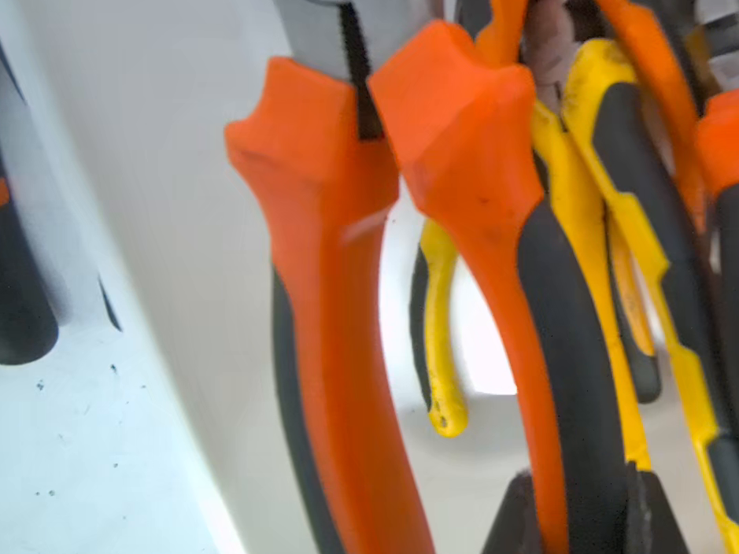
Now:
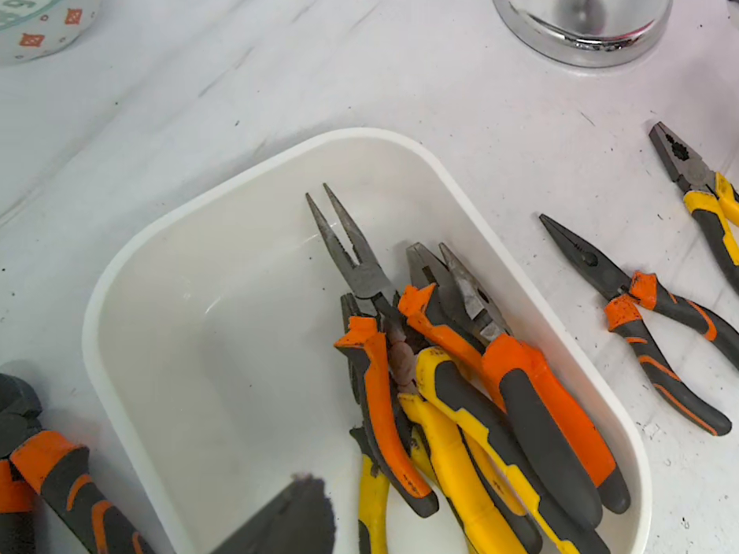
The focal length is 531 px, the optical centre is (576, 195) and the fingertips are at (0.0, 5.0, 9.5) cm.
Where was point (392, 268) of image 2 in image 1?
out of view
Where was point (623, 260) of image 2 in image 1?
out of view
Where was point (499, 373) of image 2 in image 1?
[725, 171]
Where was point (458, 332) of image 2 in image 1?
[668, 35]
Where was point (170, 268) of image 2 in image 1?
out of view
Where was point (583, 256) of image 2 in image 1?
out of view
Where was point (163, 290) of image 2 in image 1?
out of view
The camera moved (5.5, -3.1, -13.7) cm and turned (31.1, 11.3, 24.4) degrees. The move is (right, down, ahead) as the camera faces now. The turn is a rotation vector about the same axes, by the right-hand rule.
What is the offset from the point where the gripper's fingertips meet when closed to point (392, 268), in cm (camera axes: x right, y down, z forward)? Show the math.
In image 1: out of view, so can't triangulate
Depth: about 30.4 cm
Right of the camera: about -10.6 cm
Down from the camera: about 4.0 cm
From the fingertips = (right, down, depth) - fingertips = (-10.6, 4.0, 30.4) - (0.0, 5.0, 9.5) = (-10.6, -1.0, 20.9) cm
Would the fingertips close on that exact spot? no
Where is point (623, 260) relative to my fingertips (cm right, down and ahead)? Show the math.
In image 1: out of view, so can't triangulate
Depth: about 34.2 cm
Right of the camera: about 3.1 cm
Down from the camera: about 3.9 cm
From the fingertips = (right, down, depth) - fingertips = (3.1, 3.9, 34.2) - (0.0, 5.0, 9.5) = (3.1, -1.1, 24.7) cm
Would the fingertips close on that exact spot? no
